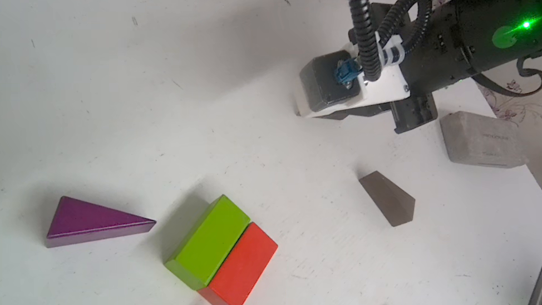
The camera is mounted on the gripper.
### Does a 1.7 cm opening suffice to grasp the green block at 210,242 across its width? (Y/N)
N

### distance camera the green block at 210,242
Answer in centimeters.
27.4 cm

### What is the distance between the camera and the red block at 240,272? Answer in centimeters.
27.9 cm

